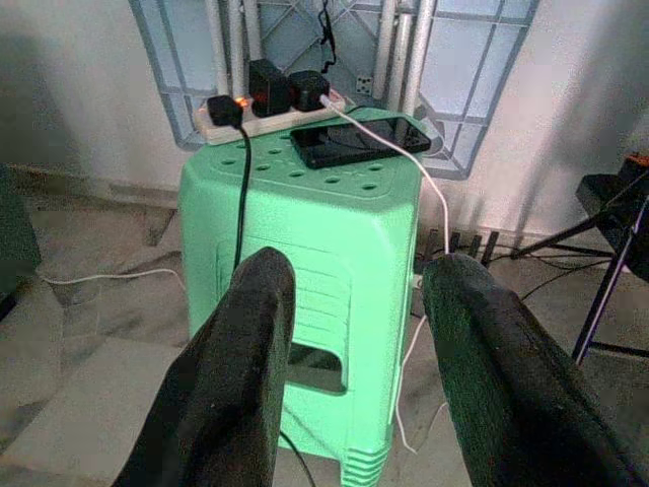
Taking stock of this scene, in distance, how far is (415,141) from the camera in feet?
1.657

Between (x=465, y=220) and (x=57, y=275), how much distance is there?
3.914 ft

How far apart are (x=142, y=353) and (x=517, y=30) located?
1060mm

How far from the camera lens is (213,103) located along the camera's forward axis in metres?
0.491

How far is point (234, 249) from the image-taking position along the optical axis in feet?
1.544

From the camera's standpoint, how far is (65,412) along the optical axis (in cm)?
87.7

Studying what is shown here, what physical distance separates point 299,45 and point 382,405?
0.728 meters

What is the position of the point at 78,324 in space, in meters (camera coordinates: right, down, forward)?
(-0.610, 0.208, 1.040)

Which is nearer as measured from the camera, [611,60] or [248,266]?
[248,266]

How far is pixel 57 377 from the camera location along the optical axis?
931 millimetres

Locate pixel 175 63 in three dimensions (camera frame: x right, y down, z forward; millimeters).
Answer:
(-343, -415, 971)

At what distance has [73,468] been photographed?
2.639 feet

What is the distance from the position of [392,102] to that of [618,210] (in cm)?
48.4

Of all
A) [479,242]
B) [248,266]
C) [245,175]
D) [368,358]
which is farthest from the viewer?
[479,242]

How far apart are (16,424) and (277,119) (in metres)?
0.851

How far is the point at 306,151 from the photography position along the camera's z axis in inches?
18.63

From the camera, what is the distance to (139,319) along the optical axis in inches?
41.58

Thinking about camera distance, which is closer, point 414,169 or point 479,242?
point 414,169

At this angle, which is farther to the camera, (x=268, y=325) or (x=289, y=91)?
(x=289, y=91)

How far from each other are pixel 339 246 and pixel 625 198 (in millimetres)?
642

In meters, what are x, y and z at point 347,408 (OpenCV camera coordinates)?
(0.036, 0.244, 0.605)

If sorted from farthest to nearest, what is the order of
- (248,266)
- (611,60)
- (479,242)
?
(479,242), (611,60), (248,266)

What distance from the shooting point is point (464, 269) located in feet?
0.286
